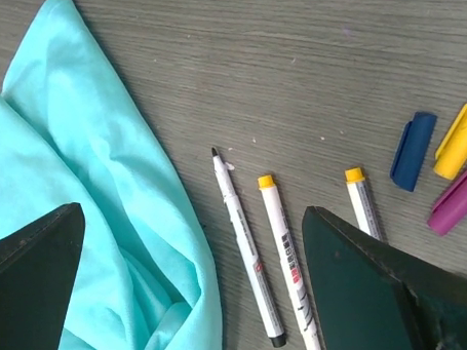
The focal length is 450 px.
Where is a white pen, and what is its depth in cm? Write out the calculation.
Pixel: (254, 269)
Endpoints: (213, 148), (280, 346)
Size in pixels = sqrt((280 - 213)^2 + (346 - 148)^2) = 209 px
Real size: about 13.4 cm
Depth = focal length * real size / size in pixels = 450 * 13.4 / 209 = 28.9 cm
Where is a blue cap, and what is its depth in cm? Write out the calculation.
Pixel: (411, 151)
Endpoints: (399, 186), (424, 111)
Size in pixels = sqrt((424 - 399)^2 + (186 - 111)^2) = 79 px
Real size: about 4.1 cm
Depth = focal length * real size / size in pixels = 450 * 4.1 / 79 = 23.4 cm
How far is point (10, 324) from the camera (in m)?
0.094
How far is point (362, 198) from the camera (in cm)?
24.8
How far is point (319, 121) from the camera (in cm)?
26.6
